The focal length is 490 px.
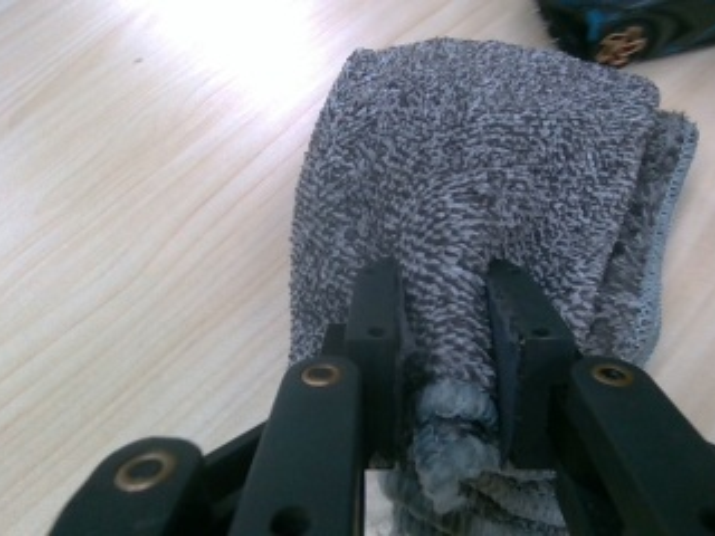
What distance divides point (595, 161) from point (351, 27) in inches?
6.25

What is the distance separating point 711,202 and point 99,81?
27.2cm

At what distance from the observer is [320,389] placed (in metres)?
0.068

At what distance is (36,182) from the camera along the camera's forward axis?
0.226 m

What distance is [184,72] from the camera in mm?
237

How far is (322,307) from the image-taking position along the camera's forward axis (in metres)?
0.121

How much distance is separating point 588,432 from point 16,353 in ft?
0.663

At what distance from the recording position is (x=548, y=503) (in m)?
0.093

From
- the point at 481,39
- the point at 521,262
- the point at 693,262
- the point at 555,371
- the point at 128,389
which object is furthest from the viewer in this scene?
the point at 481,39

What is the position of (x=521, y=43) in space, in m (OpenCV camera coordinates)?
(0.070, -0.096, 0.201)

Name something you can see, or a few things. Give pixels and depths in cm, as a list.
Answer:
- cloth [477, 168]: 10.5 cm

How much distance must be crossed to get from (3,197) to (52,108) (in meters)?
0.052

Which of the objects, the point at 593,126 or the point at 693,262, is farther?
the point at 693,262

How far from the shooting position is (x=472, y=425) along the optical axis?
0.270ft

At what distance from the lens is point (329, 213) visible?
13.0 cm

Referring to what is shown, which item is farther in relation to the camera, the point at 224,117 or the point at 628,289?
the point at 224,117

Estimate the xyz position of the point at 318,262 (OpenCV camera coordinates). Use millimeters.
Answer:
(-10, -1, 129)

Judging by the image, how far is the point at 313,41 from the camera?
0.747ft
